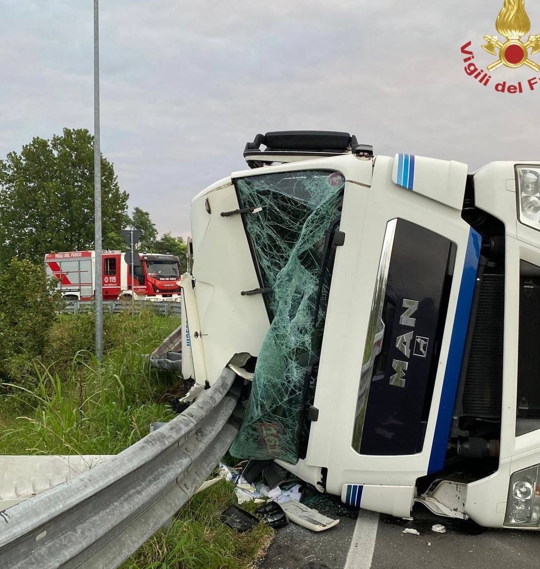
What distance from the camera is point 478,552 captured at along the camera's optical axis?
2734 millimetres

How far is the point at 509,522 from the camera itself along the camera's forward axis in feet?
9.38

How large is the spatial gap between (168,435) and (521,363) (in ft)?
6.08

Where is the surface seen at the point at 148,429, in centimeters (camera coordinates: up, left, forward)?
(-102, 85, 399)

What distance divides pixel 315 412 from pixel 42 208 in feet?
123

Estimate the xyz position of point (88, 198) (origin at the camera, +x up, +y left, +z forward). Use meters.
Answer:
(5.67, 11.92, 37.27)

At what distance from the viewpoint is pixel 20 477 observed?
2.91 meters

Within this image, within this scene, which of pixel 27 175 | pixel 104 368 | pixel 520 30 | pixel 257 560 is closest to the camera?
pixel 257 560

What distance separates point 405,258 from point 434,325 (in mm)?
375

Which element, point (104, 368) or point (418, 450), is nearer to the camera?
point (418, 450)

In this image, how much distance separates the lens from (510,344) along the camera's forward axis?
287 cm

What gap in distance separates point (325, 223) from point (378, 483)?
142 cm

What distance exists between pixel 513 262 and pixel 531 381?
64cm

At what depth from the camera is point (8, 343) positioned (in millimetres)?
8030

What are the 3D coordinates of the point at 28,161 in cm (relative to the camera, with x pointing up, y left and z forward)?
(819, 1615, 3785)

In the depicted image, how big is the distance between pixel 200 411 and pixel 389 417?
97cm

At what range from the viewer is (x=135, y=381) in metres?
5.16

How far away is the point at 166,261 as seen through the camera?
27.3 m

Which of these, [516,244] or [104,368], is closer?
[516,244]

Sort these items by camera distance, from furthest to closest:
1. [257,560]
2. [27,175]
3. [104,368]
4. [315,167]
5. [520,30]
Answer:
[27,175], [520,30], [104,368], [315,167], [257,560]

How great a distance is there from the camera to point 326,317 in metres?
3.08

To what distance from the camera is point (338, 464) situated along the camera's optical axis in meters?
3.02
